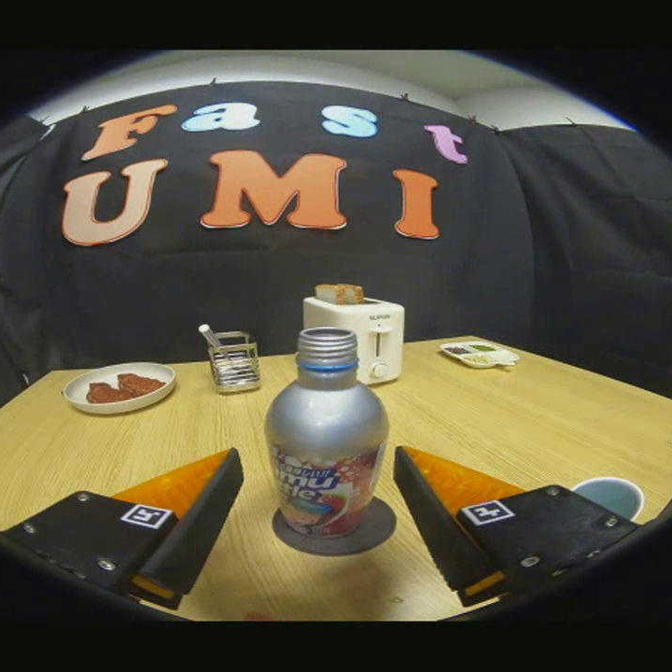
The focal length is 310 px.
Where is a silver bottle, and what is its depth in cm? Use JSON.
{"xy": [327, 429], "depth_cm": 13.8}
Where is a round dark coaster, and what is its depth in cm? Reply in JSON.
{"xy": [377, 532], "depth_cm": 17.6}
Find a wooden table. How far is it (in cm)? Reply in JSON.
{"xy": [525, 420], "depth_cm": 31.2}
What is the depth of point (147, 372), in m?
0.49
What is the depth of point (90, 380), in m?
0.44
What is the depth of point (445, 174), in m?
0.65
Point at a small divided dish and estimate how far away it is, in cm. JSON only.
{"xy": [480, 354], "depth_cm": 56.7}
